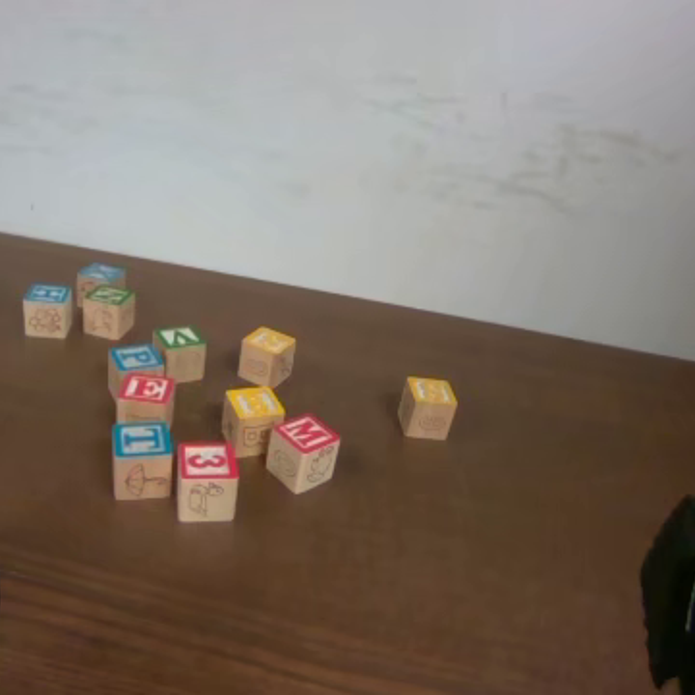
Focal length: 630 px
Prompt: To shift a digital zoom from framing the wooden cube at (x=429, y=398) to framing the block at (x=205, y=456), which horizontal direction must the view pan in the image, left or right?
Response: Left.

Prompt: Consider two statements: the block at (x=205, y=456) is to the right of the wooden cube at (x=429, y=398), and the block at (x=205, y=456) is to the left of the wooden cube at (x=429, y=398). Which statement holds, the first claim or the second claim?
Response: The second claim.

